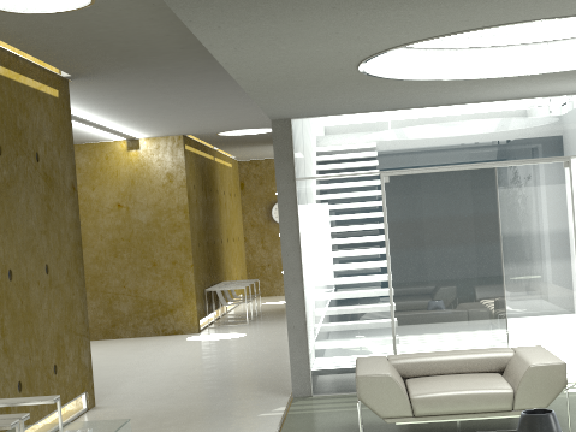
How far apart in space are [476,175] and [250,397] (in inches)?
122

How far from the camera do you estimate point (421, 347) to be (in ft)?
33.5

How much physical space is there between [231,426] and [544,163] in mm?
3852

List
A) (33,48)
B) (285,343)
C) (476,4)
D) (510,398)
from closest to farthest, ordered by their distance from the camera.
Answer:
(476,4), (510,398), (33,48), (285,343)

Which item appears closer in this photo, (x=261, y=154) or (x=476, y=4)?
(x=476, y=4)

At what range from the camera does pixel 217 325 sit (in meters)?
18.8

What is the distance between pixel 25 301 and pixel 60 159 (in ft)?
6.20

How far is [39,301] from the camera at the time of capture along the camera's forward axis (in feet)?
30.1

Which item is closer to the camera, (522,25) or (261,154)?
(522,25)

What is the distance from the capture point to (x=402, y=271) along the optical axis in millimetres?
10233

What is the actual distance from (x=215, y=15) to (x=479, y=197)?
18.3ft

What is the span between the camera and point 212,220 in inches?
800

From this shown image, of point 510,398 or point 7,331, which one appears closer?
point 510,398

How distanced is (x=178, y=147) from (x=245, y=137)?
195 centimetres

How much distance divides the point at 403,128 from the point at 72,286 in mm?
3531

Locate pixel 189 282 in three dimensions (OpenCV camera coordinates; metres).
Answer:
(-1.64, 1.10, 17.62)

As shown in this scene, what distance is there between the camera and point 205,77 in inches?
447

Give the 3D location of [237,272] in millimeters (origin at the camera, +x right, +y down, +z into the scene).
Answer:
(-1128, 1262, 23706)

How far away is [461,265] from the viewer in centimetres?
1019

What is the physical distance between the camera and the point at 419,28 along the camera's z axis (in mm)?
5942

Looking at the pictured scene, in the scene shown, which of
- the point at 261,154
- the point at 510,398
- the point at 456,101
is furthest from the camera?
the point at 261,154

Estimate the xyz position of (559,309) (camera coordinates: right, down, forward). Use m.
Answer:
(2.57, 0.89, 10.13)

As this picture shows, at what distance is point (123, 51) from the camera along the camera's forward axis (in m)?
9.34
